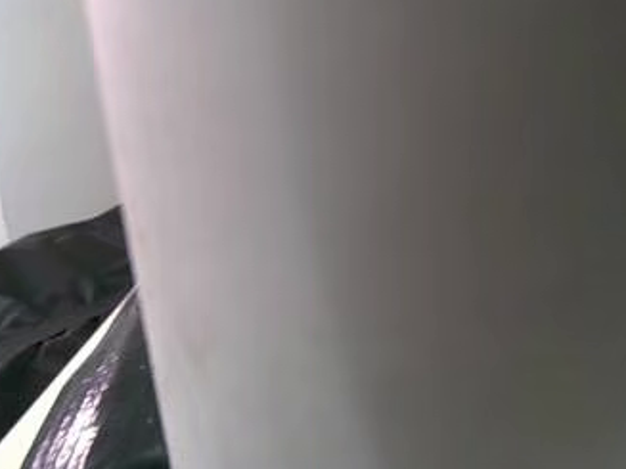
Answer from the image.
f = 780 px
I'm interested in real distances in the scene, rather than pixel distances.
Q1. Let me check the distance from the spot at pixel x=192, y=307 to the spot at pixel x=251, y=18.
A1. 0.9 inches.

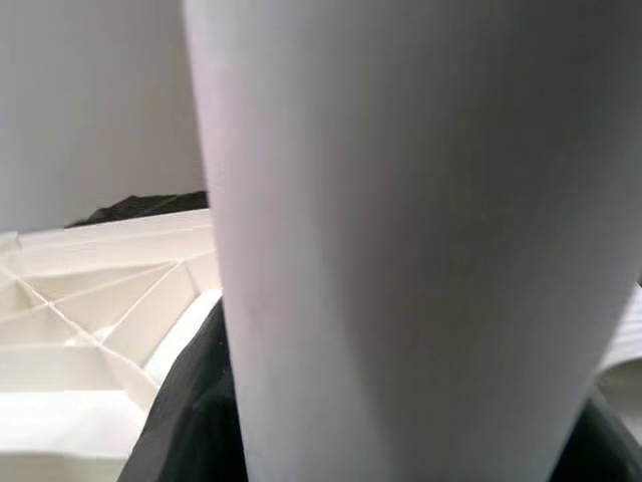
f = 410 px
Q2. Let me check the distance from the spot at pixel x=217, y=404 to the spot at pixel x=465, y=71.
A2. 2.2 inches.

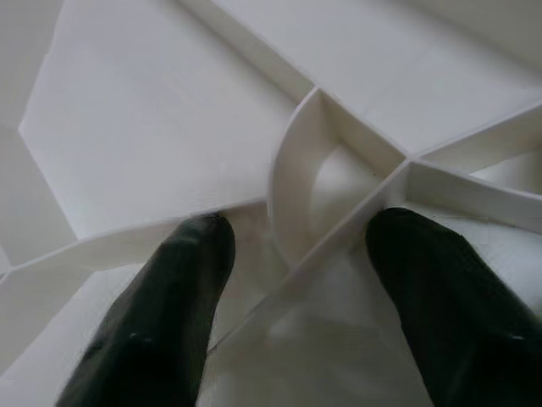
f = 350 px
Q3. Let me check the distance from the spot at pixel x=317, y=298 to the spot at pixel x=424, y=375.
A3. 1.4 inches.

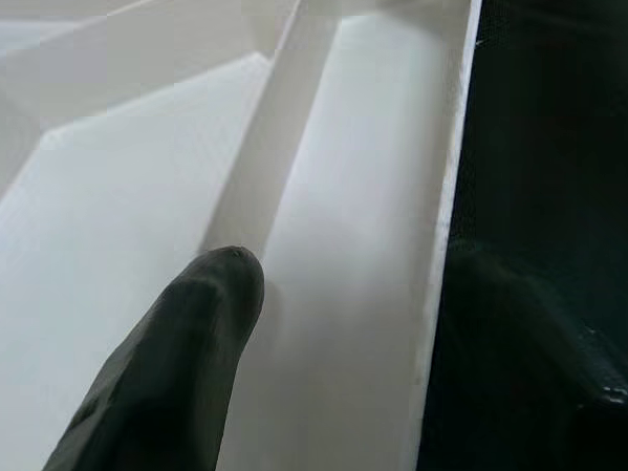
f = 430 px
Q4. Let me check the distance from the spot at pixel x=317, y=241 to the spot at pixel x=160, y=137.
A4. 4.6 inches.

